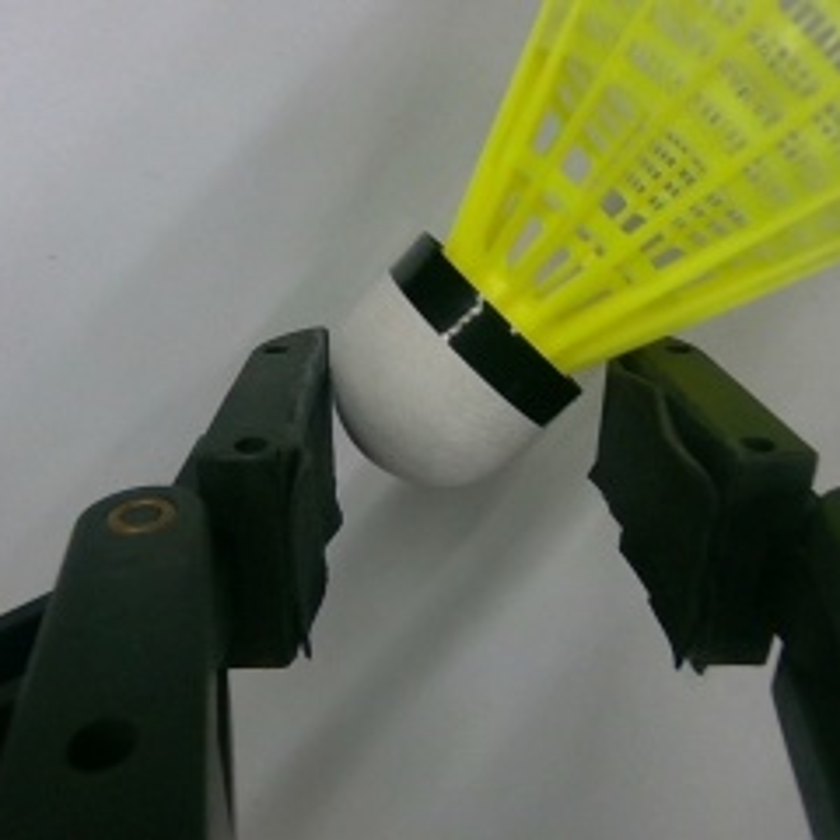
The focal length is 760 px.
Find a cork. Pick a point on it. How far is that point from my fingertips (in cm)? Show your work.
Where the fingertips would meet: pixel (450, 387), depth ≈ 10.8 cm
Cork: pixel (418, 411), depth ≈ 8.1 cm
Forward = object depth - fingertip depth = 8.1 - 10.8 = -2.7 cm
Right of the fingertips ≈ -0.5 cm
Down from the fingertips ≈ 0.4 cm
Total distance = √(forward² + right² + down²) = √((-2.7)² + (-0.5)² + 0.4²) = 2.8 cm
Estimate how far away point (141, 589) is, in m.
0.064
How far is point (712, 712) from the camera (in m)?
0.137
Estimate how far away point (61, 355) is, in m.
0.137
